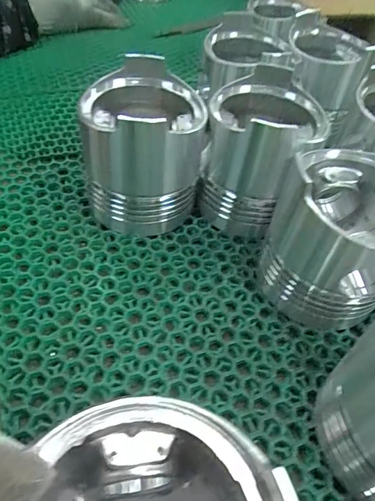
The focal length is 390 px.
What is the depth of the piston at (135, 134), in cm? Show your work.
Opposite edges: (142, 54), (142, 237)
True span ≈ 13.3 cm
Span in the image = 237 - 54 = 183 px
Distance = focal length × true span / span in the image = 390 × 13.3 / 183 = 28.3 cm
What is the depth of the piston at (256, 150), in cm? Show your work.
Opposite edges: (261, 63), (261, 238)
True span ≈ 13.2 cm
Span in the image = 238 - 63 = 175 px
Distance = focal length × true span / span in the image = 390 × 13.2 / 175 = 29.4 cm
